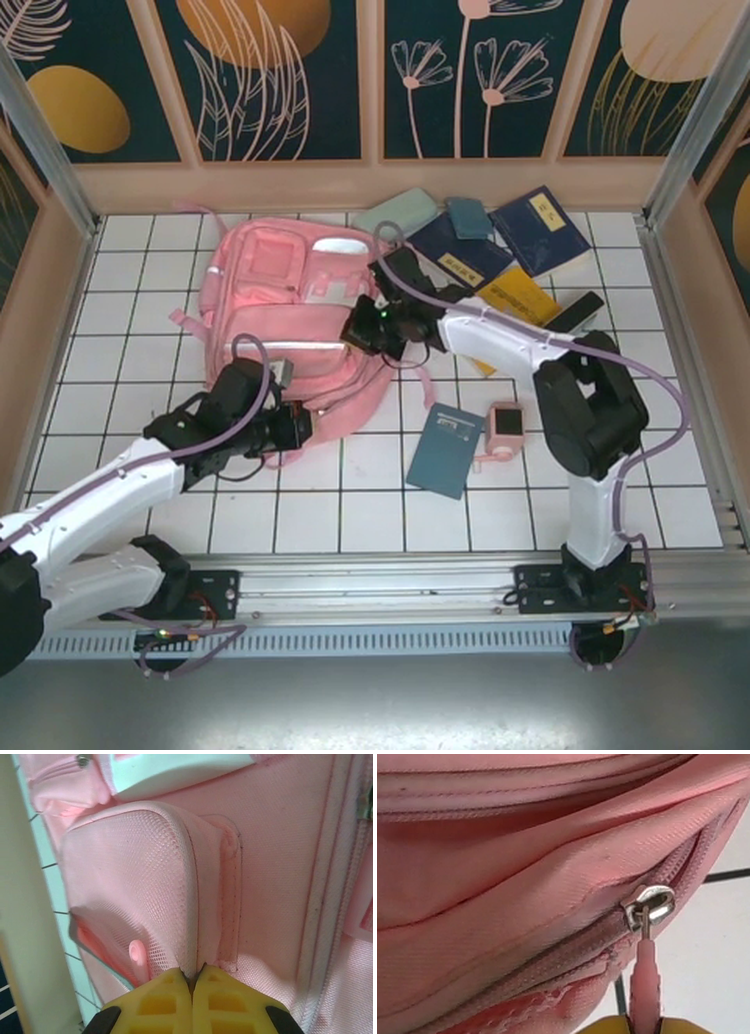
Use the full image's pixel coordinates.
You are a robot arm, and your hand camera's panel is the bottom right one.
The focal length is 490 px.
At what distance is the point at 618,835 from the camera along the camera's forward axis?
0.139 metres

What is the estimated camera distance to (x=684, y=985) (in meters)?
0.211

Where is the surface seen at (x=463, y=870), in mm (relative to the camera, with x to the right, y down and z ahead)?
(-28, -7, 141)

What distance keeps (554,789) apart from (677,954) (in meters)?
0.103

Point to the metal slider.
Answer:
(650,906)

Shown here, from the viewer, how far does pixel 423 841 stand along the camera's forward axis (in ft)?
0.468

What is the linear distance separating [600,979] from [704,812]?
0.061m

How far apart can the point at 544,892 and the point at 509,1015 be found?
0.042 metres

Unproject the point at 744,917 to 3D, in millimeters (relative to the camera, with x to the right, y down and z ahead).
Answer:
(86, 11, 224)

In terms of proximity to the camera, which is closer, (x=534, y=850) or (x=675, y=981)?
(x=534, y=850)

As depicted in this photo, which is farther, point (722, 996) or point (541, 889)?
point (722, 996)

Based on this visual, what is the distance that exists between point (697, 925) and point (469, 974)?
113mm

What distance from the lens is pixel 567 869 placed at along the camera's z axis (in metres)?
0.135

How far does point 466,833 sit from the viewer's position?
5.66 inches

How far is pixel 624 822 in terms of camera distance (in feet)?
0.468

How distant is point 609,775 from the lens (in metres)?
0.146

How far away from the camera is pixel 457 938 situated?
0.139 metres

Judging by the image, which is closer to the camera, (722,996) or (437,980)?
(437,980)
